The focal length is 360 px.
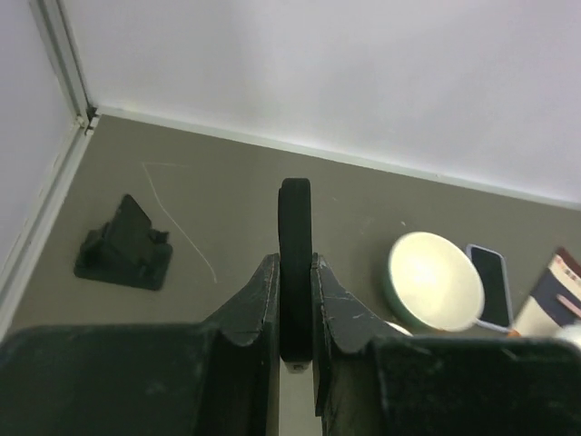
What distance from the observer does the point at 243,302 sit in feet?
0.31

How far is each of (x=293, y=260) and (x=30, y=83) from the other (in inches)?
21.82

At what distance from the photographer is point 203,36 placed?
528 millimetres

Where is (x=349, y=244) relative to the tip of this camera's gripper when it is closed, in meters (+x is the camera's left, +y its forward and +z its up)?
(-0.092, 0.456, -0.026)

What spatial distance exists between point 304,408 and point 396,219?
363mm

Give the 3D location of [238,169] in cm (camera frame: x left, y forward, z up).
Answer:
(10.0, 62.6, 8.6)

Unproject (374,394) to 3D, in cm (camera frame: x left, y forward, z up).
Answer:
(-0.9, 4.0, -2.0)

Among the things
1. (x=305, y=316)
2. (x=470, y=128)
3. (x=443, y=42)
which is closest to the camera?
(x=305, y=316)

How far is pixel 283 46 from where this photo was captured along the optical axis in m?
0.54

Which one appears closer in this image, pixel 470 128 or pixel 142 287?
pixel 142 287

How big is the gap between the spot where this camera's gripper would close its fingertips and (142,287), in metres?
0.40

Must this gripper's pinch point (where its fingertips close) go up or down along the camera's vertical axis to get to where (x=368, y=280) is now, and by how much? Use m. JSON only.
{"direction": "down", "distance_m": 0.082}

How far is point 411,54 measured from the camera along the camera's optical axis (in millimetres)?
545

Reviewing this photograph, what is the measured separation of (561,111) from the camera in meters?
0.63

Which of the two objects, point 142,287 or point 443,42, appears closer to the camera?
point 142,287

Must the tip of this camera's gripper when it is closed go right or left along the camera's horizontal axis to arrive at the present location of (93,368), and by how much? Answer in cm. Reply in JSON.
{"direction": "left", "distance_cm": 1.9}

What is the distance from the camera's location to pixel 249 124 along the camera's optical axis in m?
0.67

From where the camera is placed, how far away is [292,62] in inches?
22.02

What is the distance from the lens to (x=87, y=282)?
467 mm

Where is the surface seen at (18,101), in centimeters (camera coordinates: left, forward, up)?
(36.9, 46.8, 15.6)

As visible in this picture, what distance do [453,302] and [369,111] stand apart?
1.169 feet

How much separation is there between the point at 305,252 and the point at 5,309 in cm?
48.1

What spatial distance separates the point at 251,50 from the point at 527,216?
2.170 feet

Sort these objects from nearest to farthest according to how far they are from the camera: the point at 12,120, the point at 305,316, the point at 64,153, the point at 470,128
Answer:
the point at 305,316 → the point at 12,120 → the point at 64,153 → the point at 470,128

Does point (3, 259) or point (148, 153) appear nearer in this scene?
point (3, 259)

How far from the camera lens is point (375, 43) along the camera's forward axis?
530 mm

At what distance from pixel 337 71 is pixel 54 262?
0.50 metres
